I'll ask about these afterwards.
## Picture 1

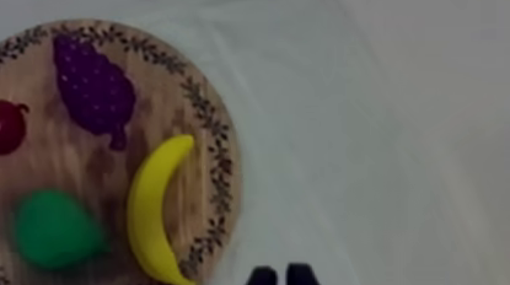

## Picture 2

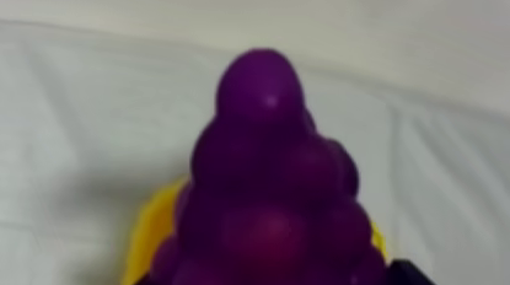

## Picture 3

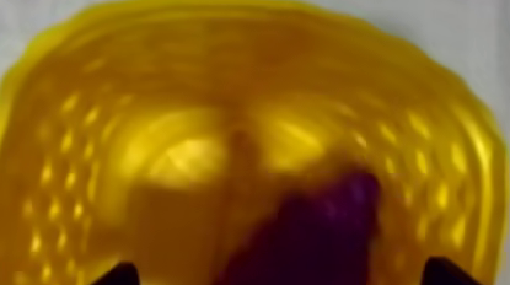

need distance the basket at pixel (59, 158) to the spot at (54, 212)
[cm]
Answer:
around 2.1 centimeters
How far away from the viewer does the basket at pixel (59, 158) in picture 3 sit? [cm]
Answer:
around 16.9 centimeters
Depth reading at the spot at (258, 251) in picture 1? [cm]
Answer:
around 46.4 centimeters
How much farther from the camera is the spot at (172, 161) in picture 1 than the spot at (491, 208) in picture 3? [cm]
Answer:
27.1 centimeters
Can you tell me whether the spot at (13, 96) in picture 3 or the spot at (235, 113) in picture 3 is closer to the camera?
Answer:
the spot at (13, 96) in picture 3
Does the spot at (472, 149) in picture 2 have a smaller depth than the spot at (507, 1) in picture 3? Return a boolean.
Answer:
false
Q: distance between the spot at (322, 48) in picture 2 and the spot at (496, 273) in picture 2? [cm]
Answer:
around 29.8 centimeters
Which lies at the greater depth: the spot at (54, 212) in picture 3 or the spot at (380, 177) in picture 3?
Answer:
the spot at (380, 177) in picture 3
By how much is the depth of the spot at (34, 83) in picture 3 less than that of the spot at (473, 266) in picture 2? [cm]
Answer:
30.7 centimeters
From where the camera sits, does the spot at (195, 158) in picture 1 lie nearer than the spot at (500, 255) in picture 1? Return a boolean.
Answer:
true
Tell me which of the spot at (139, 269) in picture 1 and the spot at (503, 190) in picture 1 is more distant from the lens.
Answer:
the spot at (503, 190) in picture 1
